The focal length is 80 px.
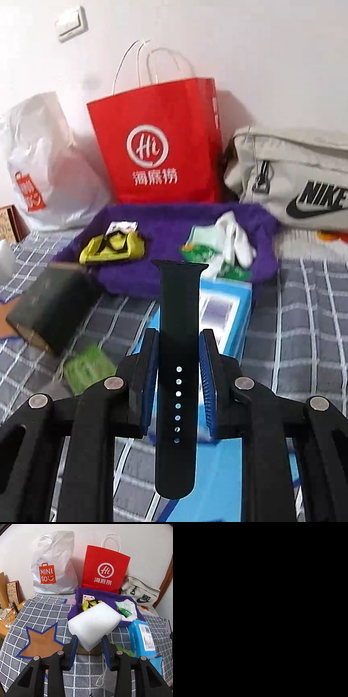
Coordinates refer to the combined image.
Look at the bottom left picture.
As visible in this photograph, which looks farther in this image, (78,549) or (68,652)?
(78,549)

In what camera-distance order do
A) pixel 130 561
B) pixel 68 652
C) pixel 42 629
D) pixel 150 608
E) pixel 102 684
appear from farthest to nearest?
pixel 150 608, pixel 130 561, pixel 42 629, pixel 102 684, pixel 68 652

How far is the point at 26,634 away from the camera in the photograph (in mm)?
223

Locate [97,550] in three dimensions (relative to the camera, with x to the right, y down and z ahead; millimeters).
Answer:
(50, -286, 312)

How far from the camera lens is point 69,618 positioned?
0.284m

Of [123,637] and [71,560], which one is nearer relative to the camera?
[123,637]

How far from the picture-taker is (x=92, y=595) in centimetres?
43.9

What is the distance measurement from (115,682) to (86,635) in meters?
0.202

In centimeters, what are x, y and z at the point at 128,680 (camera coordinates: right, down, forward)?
(2.9, 4.8, 3.5)

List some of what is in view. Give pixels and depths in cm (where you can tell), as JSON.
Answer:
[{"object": "white plastic bag", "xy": [53, 567], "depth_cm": 28.7}, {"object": "red paper bag", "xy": [104, 570], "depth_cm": 37.9}, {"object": "white wall", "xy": [144, 544]}, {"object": "blue tissue pack", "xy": [142, 637], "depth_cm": 22.8}, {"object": "orange star", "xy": [40, 644], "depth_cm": 21.5}]

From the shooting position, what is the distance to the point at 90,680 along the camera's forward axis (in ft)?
0.531

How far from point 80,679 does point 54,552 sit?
0.442 metres

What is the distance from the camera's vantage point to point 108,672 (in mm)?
185

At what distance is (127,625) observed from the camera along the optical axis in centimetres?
31.4

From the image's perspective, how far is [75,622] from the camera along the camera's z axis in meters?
0.113

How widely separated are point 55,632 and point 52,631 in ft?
0.042

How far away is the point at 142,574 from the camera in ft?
1.565

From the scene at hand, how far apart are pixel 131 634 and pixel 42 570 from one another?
464mm
